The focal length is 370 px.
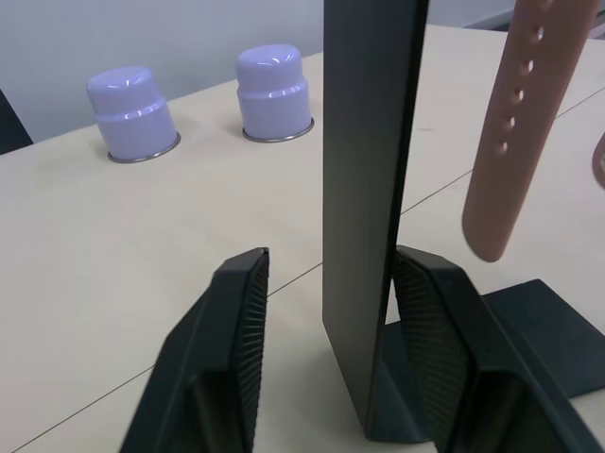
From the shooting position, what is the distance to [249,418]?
0.217ft

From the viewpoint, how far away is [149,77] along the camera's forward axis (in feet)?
1.118

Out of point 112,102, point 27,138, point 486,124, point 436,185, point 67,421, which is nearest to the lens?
point 486,124

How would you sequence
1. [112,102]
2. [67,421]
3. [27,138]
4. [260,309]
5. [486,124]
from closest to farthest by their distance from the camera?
[260,309], [486,124], [67,421], [112,102], [27,138]

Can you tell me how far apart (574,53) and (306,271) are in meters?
0.149

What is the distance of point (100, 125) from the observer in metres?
0.357

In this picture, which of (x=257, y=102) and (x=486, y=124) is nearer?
(x=486, y=124)

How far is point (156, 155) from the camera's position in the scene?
0.365m

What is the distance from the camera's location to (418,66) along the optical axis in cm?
6.0

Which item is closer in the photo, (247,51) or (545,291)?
(545,291)

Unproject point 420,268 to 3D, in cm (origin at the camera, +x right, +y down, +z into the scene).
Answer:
(2.4, 0.8, 7.5)

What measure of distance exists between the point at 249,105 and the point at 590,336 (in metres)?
0.310

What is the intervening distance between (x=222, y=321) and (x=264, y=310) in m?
0.020

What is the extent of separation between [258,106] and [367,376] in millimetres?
295

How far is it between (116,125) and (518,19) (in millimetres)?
347

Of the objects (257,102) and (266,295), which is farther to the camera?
(257,102)

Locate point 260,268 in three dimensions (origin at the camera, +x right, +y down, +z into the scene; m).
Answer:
(-0.009, 0.009, 0.083)

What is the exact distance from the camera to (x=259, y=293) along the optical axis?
7.9 centimetres

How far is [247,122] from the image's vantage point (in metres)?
0.368

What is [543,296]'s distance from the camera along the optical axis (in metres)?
0.176

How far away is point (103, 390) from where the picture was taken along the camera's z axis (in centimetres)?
16.9

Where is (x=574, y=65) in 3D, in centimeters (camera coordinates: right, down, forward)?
(7.2, -4.3, 9.7)
